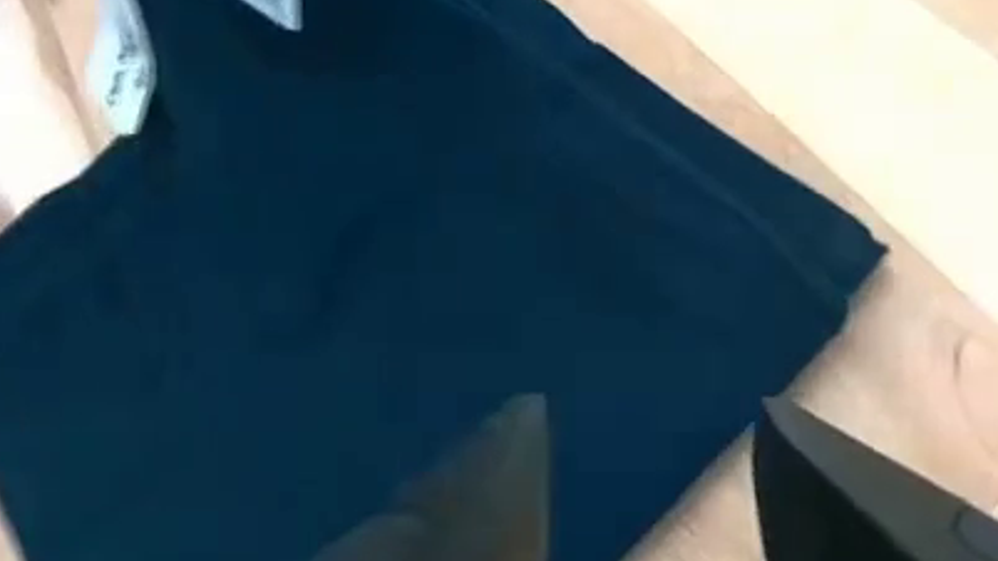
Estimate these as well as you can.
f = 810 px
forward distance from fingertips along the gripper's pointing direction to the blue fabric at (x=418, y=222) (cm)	13.9
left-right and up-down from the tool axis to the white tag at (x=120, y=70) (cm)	left 19.7 and up 2.4
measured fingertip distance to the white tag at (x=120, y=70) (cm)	30.9
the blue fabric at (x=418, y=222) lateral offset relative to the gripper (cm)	left 6.0
